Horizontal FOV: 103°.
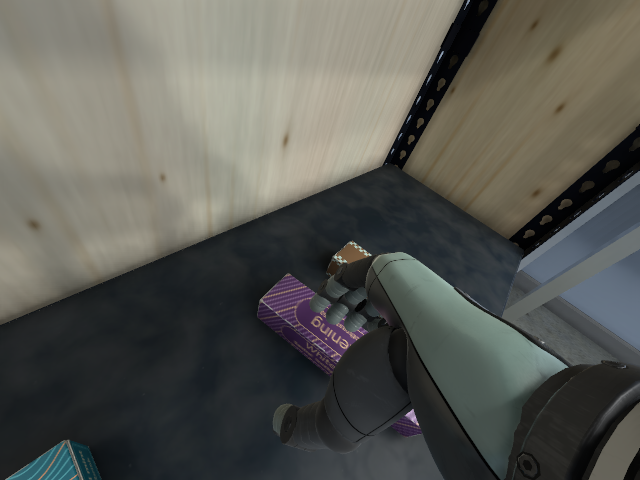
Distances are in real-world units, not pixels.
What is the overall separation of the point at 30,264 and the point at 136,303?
3.23 inches

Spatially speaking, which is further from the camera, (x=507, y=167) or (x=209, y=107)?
(x=507, y=167)

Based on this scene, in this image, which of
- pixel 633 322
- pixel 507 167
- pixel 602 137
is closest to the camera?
pixel 602 137

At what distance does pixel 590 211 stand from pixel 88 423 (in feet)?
5.546

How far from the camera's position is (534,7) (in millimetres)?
393

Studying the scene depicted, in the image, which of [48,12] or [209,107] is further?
[209,107]

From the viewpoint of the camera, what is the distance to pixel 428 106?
543 mm

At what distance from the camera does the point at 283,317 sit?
0.801 ft

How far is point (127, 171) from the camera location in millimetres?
212

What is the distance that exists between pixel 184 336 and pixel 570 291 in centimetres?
185.8

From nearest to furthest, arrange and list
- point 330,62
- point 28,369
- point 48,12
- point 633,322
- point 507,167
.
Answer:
1. point 48,12
2. point 28,369
3. point 330,62
4. point 507,167
5. point 633,322

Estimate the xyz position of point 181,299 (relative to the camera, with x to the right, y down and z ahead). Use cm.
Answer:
(-14.5, 6.2, 26.6)

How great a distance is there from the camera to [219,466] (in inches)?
7.44

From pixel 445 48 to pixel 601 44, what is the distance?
0.213 meters

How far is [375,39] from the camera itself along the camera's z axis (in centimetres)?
32.5

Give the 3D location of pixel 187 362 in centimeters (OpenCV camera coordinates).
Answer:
(-12.0, 11.1, 22.9)

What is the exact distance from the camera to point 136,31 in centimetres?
16.2

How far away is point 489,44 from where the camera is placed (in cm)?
44.2

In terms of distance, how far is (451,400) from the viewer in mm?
64

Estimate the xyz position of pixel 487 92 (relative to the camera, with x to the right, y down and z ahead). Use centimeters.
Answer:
(31.0, -27.3, 47.0)

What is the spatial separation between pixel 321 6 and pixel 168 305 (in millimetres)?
330

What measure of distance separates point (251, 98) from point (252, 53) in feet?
0.124

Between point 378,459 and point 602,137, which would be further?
point 602,137
